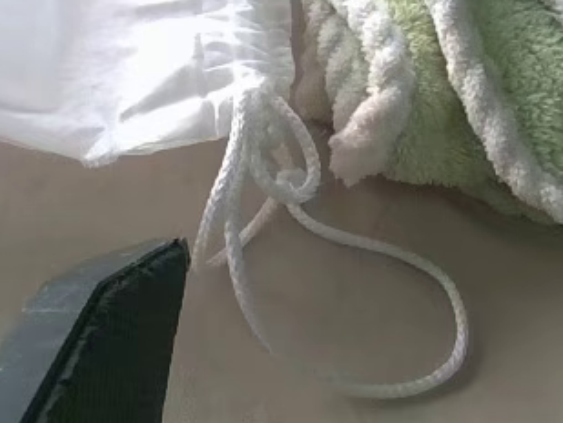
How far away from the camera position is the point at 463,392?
158mm

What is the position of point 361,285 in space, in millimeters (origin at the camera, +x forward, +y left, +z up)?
(172, -19, -18)

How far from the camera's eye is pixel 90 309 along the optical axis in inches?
2.93

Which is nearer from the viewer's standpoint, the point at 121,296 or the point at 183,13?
the point at 121,296

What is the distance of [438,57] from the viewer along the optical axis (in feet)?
0.55

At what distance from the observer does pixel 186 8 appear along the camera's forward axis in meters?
0.17

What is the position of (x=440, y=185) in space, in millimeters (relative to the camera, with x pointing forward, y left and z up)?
(187, -42, 7)

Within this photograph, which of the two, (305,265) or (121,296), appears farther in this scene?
(305,265)

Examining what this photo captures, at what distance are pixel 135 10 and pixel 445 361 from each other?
0.11 meters

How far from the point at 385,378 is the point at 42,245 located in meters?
0.09

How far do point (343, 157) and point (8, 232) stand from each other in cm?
8.5

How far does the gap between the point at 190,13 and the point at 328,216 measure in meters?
0.06

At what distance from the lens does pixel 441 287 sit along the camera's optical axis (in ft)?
0.57

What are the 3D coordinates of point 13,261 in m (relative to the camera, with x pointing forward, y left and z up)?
(0.181, 0.064, -0.012)

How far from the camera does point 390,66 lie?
0.533ft

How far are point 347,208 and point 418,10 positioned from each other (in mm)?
52

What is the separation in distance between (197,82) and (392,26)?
1.90 inches

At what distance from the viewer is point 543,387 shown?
0.520 feet

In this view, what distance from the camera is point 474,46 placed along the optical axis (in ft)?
0.53

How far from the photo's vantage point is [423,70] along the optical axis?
16.7 centimetres
